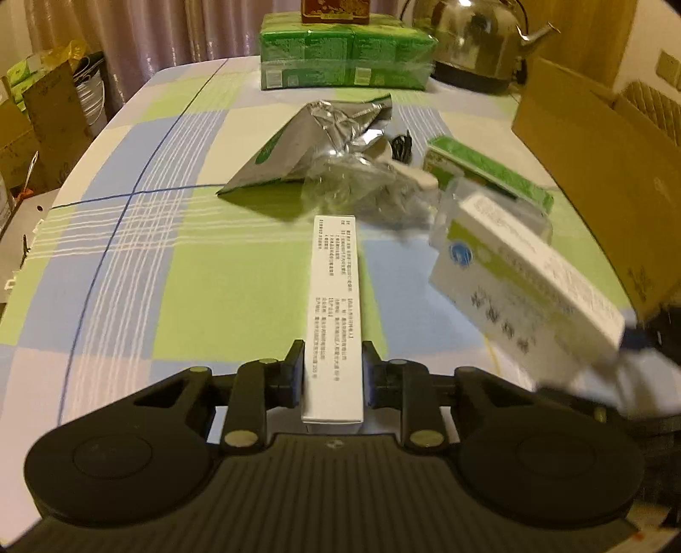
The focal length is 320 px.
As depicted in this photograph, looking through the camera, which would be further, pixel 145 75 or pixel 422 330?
pixel 145 75

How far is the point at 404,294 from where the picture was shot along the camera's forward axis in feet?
0.687

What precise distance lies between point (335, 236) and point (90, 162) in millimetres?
359

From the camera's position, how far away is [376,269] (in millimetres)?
221

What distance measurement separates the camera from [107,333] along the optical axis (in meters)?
0.175

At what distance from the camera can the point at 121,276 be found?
0.205m

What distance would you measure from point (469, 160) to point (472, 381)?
19.5 cm

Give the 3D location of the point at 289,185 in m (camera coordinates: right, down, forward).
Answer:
(-0.041, -0.076, 0.273)

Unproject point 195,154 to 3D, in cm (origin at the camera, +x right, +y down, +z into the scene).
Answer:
(-15.0, -12.7, 30.2)

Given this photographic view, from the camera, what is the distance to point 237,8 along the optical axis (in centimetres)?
93.8

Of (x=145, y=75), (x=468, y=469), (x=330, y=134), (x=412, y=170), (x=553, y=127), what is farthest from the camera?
(x=145, y=75)

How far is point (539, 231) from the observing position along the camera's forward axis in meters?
0.192

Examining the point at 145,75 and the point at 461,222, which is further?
the point at 145,75

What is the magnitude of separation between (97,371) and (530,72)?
1.840ft

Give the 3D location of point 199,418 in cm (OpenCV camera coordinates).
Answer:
(-3.7, 4.0, 7.5)

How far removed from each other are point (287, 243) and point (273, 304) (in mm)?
53

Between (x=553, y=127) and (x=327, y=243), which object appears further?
(x=553, y=127)

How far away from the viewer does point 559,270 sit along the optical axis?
0.450ft

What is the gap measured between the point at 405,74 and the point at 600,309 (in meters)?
0.431

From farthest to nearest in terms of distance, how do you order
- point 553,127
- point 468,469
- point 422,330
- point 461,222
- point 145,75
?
point 145,75 → point 553,127 → point 422,330 → point 461,222 → point 468,469

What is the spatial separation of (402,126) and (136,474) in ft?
1.309

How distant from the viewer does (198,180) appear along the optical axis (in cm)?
27.4

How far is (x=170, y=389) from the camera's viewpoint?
80mm
